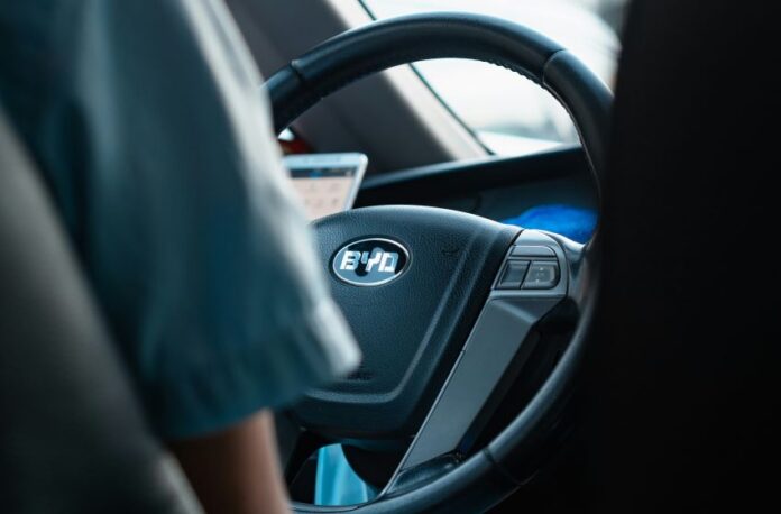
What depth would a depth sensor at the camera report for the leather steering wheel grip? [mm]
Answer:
1129 mm
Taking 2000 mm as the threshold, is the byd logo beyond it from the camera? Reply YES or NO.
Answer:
NO
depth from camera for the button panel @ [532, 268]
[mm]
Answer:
1098 mm
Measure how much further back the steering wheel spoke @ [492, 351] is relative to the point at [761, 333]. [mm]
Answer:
352 mm
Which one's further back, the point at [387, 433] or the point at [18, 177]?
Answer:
the point at [387, 433]
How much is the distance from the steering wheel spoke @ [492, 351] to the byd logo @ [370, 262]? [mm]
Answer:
136 mm
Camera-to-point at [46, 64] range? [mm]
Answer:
649 mm
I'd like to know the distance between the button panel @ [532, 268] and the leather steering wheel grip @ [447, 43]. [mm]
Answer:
175 mm
